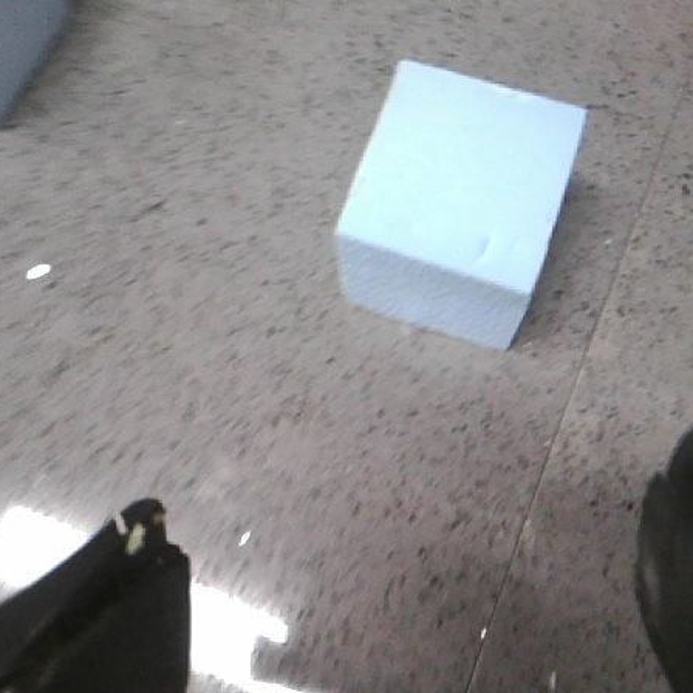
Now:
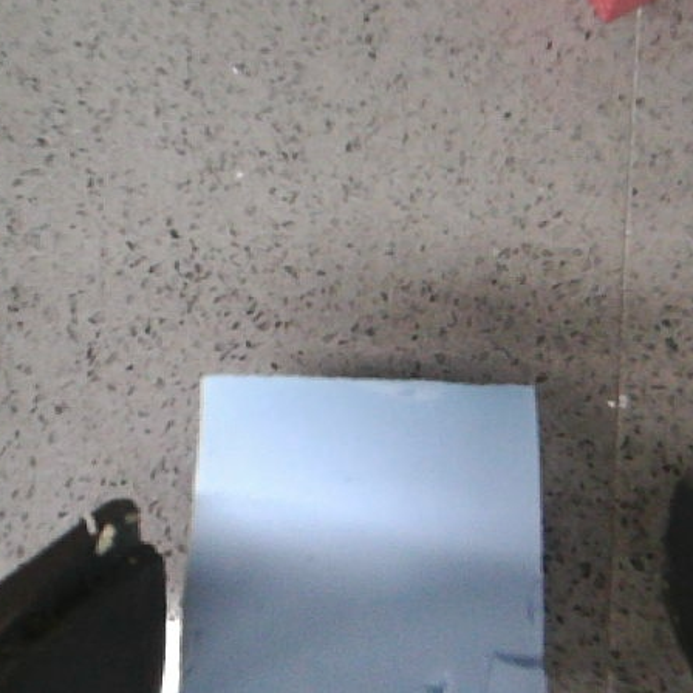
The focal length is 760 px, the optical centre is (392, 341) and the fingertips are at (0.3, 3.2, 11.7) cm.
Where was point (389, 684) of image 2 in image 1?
[459, 231]
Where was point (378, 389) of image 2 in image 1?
[495, 89]
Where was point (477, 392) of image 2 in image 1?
[550, 104]
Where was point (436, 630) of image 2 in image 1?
[492, 213]
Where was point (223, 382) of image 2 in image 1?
[412, 65]
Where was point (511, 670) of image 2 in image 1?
[526, 243]
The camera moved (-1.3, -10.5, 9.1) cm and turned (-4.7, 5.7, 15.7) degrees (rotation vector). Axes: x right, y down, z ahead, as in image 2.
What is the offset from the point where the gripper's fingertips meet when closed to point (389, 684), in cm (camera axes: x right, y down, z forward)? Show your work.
Match in image 1: (459, 231)
Lens distortion: small
Corrected for the turn = (459, 231) rotated by (4.7, -5.7, -15.7) degrees = (343, 163)
Shift in y = 163 - 684 = -521 px
Pixels from centre = 163 - 341 = -178 px
Depth = (focal length · move down - pixels from centre · move ahead) / shift = (760 · (-10.5) - (-178) · 9.1) / (-521) = (-7980 - (-1619.8)) / (-521) = -6360.2 / (-521) = 12.2 cm
Right of the camera = (x - centre x) · depth / focal length = (389 - 392) · 12.2 / 760 = 0.0 cm
Down from the camera = (y - centre y) · depth / focal length = (684 - 341) · 12.2 / 760 = 5.5 cm
Offset = (right, down, depth) - fingertips = (0.0, 5.5, 12.2) - (0.3, 3.2, 11.7) = (-0.3, 2.3, 0.5) cm
Between the fingers? no
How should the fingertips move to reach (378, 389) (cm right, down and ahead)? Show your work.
Match in image 1: (495, 89)
Lens distortion: small
Corrected for the turn = (495, 89) rotated by (4.7, -5.7, -15.7) degrees = (339, 11)
Shift in y = 11 - 389 = -378 px
Pixels from centre = 11 - 341 = -330 px
Depth = (focal length · move down - pixels from centre · move ahead) / shift = (760 · (-10.5) - (-330) · 9.1) / (-378) = (-7980 - (-3003)) / (-378) = -4977 / (-378) = 13.2 cm
Right of the camera = (x - centre x) · depth / focal length = (378 - 392) · 13.2 / 760 = -0.2 cm
Down from the camera = (y - centre y) · depth / focal length = (389 - 341) · 13.2 / 760 = 0.8 cm
Offset = (right, down, depth) - fingertips = (-0.2, 0.8, 13.2) - (0.3, 3.2, 11.7) = (-0.5, -2.4, 1.5) cm
Between the fingers? no
